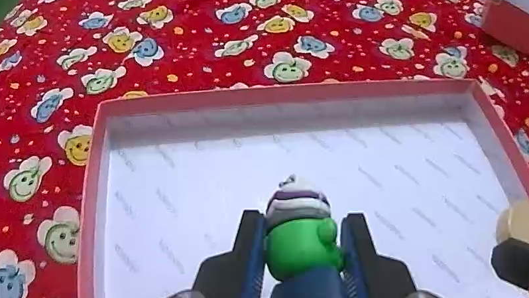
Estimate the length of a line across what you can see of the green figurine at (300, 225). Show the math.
Physical size ~ 1.9 cm
Opposite edges: (267, 231), (334, 220)
Apparent size = sqrt((334 - 267)**2 + (231 - 220)**2) = 68 px
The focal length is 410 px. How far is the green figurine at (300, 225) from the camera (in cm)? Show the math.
Distance from the camera = focal length * physical size / apparent size = 410 * 1.9 / 68 = 11.5 cm
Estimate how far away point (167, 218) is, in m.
0.23
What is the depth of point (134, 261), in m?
0.21
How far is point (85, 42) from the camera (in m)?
0.36
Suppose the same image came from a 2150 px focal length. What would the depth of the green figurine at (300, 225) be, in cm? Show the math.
Distance from the camera = focal length * physical size / apparent size = 2150 * 1.9 / 68 = 60.1 cm
